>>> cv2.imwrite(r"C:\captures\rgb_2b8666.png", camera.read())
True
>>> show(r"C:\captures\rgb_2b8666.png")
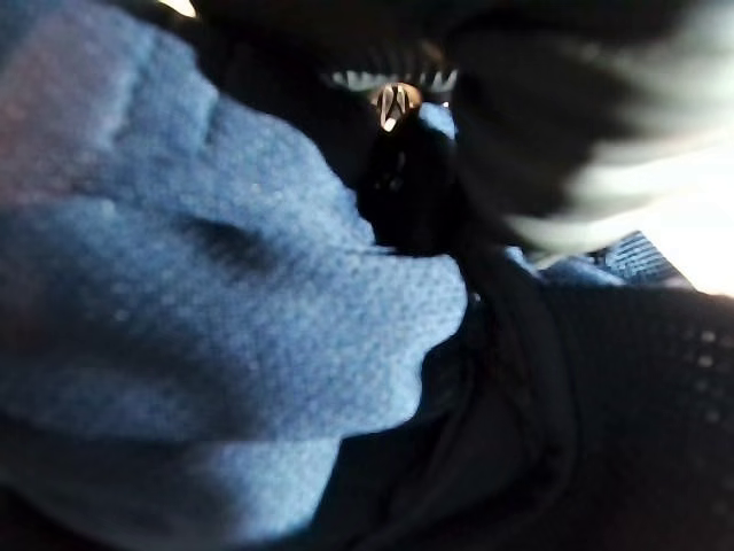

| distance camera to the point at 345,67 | 2.9 inches |
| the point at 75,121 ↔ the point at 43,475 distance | 2.7 inches |
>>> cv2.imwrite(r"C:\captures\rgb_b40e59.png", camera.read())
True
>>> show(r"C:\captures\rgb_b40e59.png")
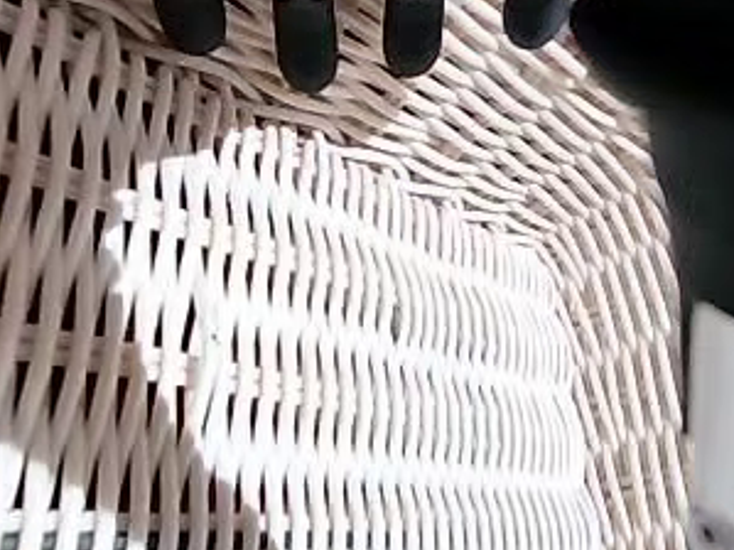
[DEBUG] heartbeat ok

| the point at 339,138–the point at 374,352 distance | 2.2 inches |
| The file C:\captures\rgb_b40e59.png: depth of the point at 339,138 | 7.8 inches |
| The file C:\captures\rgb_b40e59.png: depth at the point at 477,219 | 9.6 inches |
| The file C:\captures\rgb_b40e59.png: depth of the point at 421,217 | 8.7 inches |
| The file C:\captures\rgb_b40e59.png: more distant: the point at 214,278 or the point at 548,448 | The point at 548,448 |
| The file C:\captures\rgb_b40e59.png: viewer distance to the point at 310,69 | 6.1 inches |
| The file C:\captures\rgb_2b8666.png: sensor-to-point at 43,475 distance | 2.8 inches |
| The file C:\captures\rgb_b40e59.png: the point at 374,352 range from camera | 7.5 inches |
